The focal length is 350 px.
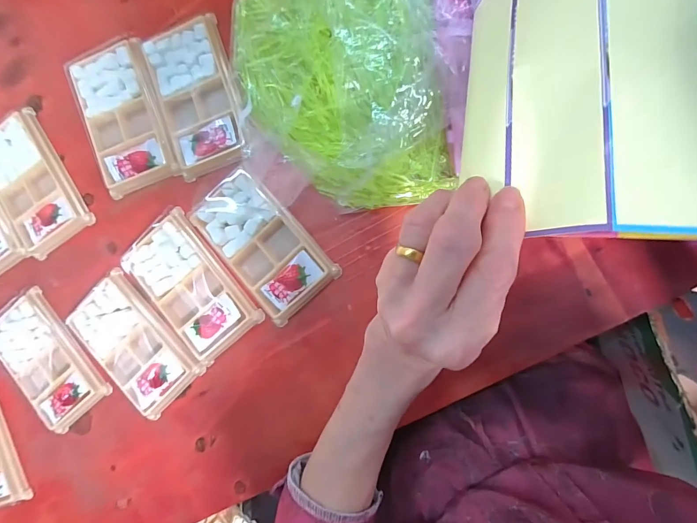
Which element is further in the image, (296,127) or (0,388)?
(0,388)

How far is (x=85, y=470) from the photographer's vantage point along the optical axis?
387mm

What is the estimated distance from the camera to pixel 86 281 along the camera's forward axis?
380mm

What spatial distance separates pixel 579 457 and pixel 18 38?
0.679 m

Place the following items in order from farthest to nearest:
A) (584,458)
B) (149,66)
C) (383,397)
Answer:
(149,66)
(584,458)
(383,397)

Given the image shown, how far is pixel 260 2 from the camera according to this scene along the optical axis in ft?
0.967

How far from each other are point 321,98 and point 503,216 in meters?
0.207

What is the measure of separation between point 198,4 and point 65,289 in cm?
31.9

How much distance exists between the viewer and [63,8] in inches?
14.43

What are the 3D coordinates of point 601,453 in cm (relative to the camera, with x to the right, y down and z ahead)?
(21.8, 16.4, 29.2)

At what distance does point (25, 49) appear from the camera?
1.246ft

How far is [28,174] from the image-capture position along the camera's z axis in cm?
37.6

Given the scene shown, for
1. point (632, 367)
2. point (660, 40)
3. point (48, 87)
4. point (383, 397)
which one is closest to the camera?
point (660, 40)

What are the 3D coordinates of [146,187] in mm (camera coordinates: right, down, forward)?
(-201, -74, 357)

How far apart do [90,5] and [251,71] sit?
204mm

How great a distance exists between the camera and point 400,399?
220 millimetres

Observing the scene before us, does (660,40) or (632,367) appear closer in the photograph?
(660,40)

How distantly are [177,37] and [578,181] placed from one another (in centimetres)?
36.2

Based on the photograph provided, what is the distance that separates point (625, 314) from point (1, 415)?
0.628m

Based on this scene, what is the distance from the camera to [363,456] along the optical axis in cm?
23.9

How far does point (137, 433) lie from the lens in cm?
36.9

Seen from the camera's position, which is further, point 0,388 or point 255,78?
point 0,388

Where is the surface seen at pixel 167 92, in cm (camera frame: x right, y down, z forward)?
(-16.9, -15.9, 33.5)
